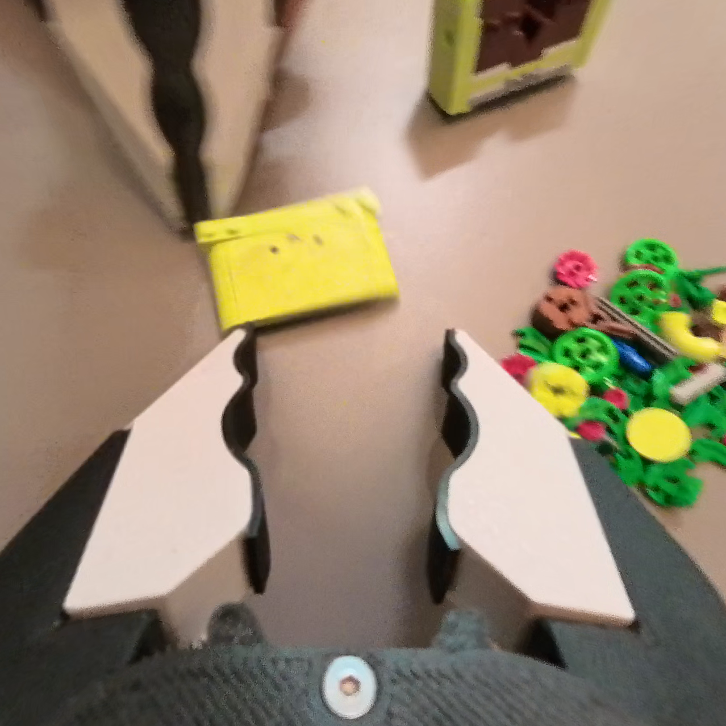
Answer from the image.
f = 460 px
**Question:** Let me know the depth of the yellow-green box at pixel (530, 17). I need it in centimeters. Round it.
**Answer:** about 18 centimeters

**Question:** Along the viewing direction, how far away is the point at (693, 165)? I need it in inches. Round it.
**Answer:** about 7 inches

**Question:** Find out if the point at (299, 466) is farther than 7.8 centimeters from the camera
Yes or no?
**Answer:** yes

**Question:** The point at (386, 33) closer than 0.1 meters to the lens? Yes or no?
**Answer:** no

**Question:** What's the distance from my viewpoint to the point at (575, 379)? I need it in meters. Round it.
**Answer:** about 0.14 meters

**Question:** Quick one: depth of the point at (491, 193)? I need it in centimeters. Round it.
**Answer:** about 18 centimeters

